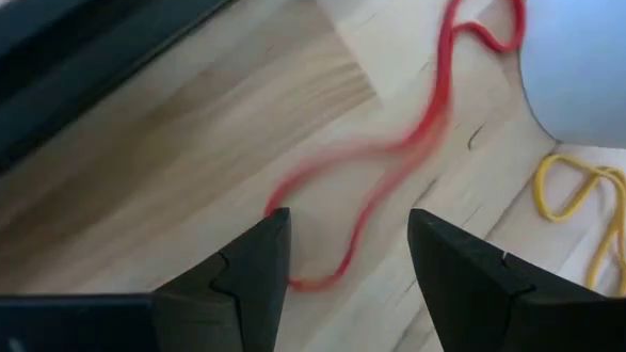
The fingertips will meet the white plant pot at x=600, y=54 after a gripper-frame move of 8.7 centimetres right, 5.0 centimetres up and 2.7 centimetres forward.
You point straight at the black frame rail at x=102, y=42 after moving 5.6 centimetres left and 5.5 centimetres up.
